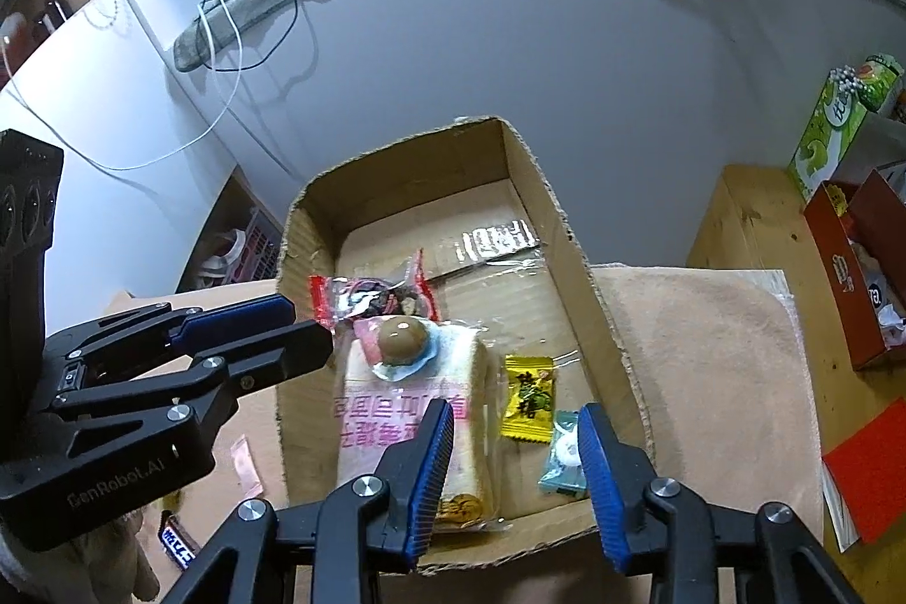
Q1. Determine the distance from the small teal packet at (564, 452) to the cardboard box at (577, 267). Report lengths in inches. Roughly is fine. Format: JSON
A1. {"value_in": 4}

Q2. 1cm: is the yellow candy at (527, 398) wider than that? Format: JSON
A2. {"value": true}

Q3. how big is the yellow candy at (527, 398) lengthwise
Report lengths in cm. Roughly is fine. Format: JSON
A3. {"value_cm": 5}

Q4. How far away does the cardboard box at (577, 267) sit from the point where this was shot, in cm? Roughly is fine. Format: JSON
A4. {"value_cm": 20}

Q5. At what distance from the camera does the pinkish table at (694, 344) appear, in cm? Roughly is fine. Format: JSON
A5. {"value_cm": 23}

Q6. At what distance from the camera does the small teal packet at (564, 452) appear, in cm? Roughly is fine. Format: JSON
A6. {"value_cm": 20}

